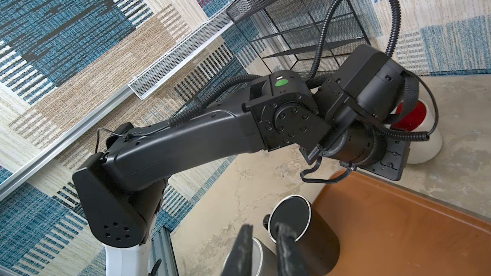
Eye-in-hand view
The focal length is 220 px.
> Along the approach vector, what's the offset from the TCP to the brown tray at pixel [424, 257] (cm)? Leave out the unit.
11.9
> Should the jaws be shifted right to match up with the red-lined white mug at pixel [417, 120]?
Yes.
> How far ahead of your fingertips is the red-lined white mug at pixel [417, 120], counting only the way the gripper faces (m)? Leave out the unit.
0.263
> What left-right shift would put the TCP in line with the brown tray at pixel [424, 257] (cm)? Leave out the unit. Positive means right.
+21.7
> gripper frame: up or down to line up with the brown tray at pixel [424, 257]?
down
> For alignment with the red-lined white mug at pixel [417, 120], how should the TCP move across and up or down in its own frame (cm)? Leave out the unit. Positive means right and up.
+26.2, -9.3
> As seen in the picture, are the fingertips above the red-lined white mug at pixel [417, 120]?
No.
